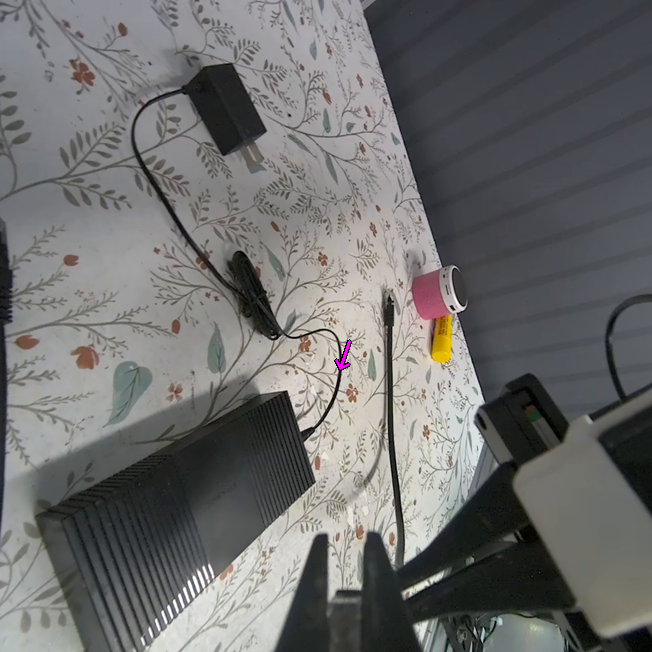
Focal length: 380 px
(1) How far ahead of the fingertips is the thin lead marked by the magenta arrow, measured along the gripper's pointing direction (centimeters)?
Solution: 25 centimeters.
